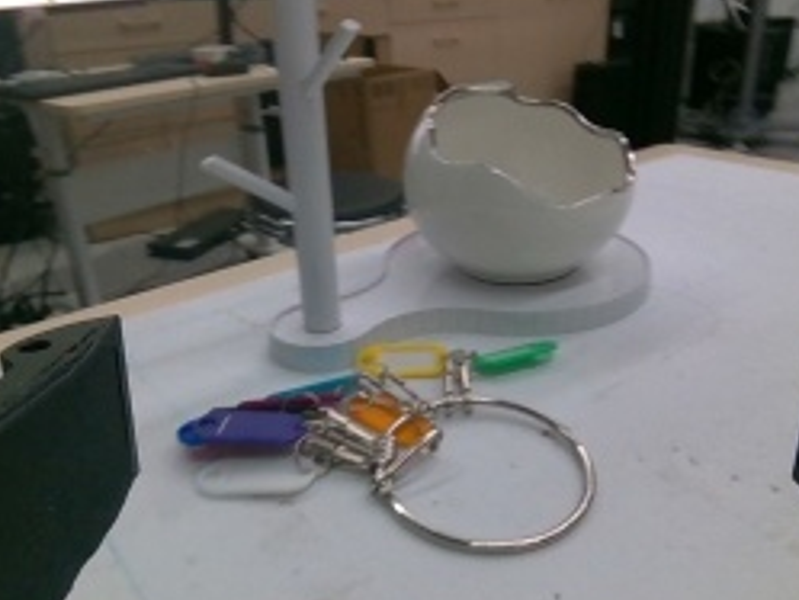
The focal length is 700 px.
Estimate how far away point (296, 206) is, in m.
0.34
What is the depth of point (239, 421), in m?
0.29
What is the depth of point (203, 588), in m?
0.23
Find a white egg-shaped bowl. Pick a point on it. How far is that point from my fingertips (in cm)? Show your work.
Where the fingertips would meet: pixel (454, 354), depth ≈ 11.4 cm
White egg-shaped bowl: pixel (482, 184), depth ≈ 36.8 cm
Forward = object depth - fingertip depth = 36.8 - 11.4 = 25.4 cm
Right of the fingertips ≈ 3.7 cm
Down from the fingertips ≈ -7.3 cm
Straight-line distance = √(forward² + right² + down²) = √(25.4² + 3.7² + (-7.3)²) = 26.7 cm
